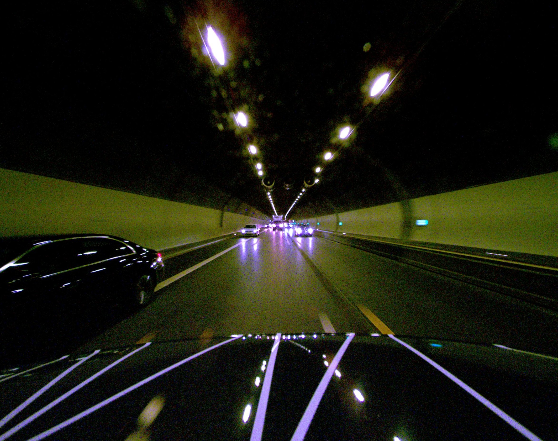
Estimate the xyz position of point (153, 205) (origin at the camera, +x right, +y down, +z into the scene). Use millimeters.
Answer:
(-6877, -804, 11959)

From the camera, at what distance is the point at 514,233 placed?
892 cm

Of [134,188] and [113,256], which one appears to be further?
[134,188]

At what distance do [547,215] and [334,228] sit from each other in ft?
99.1

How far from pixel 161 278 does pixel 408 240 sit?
1589cm

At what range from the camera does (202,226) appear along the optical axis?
1991 cm

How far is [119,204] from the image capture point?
9.53 metres

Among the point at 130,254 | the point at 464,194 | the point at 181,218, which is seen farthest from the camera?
the point at 181,218

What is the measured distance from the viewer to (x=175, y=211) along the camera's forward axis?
14.7 metres

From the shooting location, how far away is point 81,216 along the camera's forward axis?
7.76 metres

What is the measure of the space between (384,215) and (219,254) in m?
15.7

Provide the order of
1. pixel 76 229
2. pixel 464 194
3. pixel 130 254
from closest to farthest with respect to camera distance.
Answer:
1. pixel 130 254
2. pixel 76 229
3. pixel 464 194

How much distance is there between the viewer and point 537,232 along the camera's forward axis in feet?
26.7

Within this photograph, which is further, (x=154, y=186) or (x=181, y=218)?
(x=181, y=218)

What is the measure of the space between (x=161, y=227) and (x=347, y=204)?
23.3 meters

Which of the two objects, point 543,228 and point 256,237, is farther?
point 256,237

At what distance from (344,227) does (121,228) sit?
28.3 meters

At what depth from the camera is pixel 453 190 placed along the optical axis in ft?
38.7

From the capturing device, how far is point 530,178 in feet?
26.8

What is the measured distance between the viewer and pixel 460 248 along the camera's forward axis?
1081 cm

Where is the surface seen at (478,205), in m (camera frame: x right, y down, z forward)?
(9.72, -0.75, 10.60)

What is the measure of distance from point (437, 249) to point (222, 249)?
11957mm

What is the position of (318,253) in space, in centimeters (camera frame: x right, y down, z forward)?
(206, 172, 1126)
